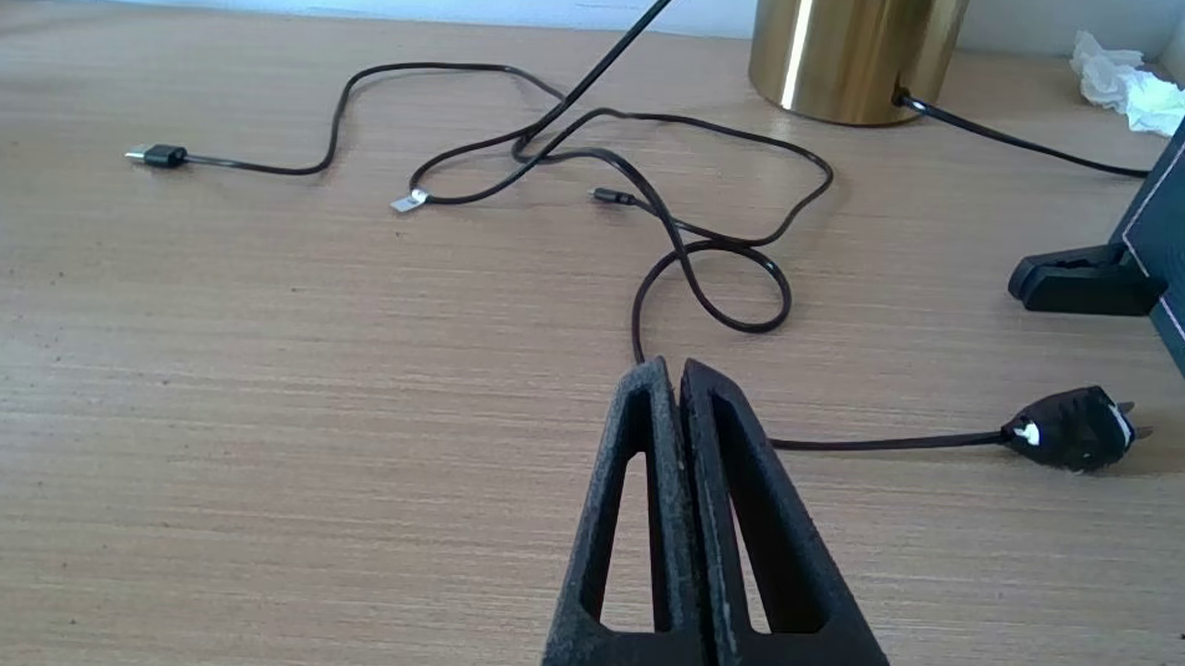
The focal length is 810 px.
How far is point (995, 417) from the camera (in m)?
0.349
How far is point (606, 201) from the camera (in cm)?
43.4
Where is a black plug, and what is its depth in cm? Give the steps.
Pixel: (1072, 431)
Opposite edges: (1012, 448), (1128, 419)
Span in pixels = sqrt((1128 - 1012)**2 + (448 - 419)**2) = 120 px
Real span ~ 4.6 cm
Depth = focal length * real span / span in pixels = 810 * 4.6 / 120 = 31.0 cm
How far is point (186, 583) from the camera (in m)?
0.276
